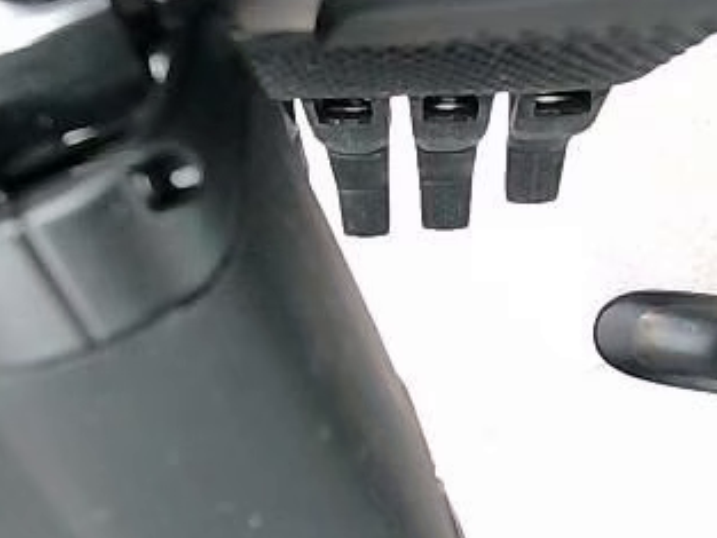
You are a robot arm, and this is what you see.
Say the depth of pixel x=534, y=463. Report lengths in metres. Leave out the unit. 0.513
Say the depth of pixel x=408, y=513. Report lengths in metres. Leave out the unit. 0.083
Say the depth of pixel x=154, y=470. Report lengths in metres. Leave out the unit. 0.063
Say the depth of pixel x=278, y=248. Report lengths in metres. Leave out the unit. 0.066
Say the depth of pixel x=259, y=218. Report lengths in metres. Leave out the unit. 0.064
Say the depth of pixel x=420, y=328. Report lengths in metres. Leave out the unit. 0.540
